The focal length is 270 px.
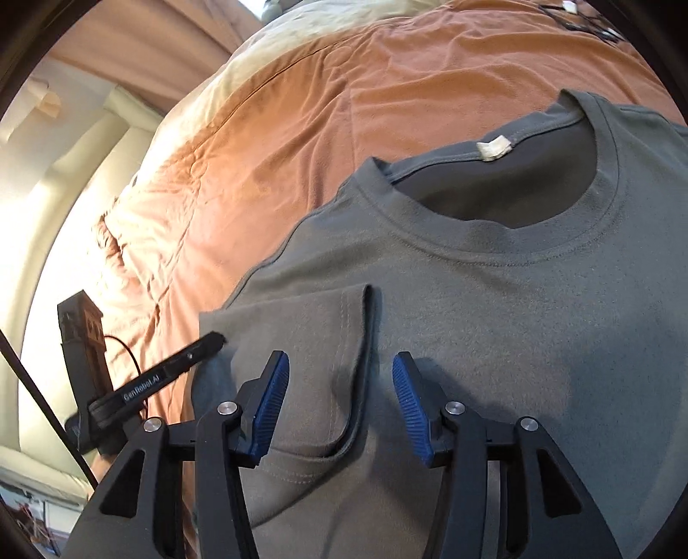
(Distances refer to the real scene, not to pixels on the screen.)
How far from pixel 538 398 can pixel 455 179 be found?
0.391 feet

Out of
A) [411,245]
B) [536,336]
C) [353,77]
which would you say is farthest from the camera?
[353,77]

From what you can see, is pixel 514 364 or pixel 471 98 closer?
pixel 514 364

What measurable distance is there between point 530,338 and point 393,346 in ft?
0.220

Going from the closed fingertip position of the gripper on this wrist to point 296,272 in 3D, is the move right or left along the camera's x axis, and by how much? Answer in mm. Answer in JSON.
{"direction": "left", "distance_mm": 31}

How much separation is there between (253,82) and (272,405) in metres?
0.498

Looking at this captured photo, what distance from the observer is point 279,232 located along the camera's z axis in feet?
0.832

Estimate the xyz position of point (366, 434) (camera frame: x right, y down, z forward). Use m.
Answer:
(0.013, 0.073, 0.121)

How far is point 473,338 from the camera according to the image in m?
0.109

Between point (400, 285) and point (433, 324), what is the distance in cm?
2.8

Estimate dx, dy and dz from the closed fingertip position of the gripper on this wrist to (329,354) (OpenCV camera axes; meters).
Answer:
(-0.007, -0.001, 0.016)

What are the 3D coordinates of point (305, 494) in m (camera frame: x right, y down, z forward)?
(-0.021, 0.123, 0.126)

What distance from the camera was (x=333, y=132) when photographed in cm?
25.2

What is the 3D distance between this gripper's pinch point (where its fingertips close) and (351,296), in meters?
0.038

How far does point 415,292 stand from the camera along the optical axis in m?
0.133

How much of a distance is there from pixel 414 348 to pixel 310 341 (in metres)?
0.062

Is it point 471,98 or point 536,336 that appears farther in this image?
point 471,98

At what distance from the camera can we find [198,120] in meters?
0.413

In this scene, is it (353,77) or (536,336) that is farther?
(353,77)

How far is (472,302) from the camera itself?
11.5 cm

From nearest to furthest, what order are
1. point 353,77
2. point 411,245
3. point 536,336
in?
point 536,336 < point 411,245 < point 353,77

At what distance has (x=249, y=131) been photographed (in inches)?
14.14

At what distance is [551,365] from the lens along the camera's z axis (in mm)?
84

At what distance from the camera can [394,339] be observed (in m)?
0.131

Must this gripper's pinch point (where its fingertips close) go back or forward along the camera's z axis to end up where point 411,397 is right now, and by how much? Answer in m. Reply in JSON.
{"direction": "back", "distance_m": 0.045}

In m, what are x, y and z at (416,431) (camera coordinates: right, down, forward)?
(0.024, 0.045, 0.073)

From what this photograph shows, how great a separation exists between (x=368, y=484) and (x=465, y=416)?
0.253 ft
